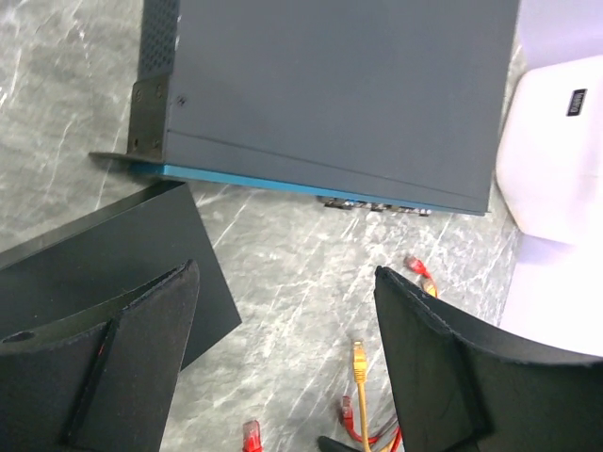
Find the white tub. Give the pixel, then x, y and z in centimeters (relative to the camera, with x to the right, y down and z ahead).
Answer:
[550,169], at (36.8, -8.6, 53.6)

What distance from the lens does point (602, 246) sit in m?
0.596

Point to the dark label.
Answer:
[575,102]

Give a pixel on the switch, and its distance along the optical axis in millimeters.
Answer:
(329, 85), 239 millimeters

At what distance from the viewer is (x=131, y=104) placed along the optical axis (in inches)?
7.68

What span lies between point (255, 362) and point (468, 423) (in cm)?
24.1

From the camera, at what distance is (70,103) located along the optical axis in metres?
0.176

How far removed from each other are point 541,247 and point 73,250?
0.906 meters

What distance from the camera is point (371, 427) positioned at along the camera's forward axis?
1.431 ft

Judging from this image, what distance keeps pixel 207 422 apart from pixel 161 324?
18.8 cm

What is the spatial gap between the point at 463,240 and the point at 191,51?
49.6cm

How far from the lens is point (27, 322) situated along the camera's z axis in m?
0.155

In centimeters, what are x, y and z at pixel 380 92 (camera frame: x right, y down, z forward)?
(6.1, -10.3, 28.0)

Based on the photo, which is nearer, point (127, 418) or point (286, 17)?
point (127, 418)

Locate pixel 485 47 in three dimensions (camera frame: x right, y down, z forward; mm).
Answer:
(207, -202, 407)

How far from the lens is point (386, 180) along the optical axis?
304 millimetres

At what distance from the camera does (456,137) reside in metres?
0.385

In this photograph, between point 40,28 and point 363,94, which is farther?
point 363,94

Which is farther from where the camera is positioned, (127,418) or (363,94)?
(363,94)

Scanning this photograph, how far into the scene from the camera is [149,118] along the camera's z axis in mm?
179
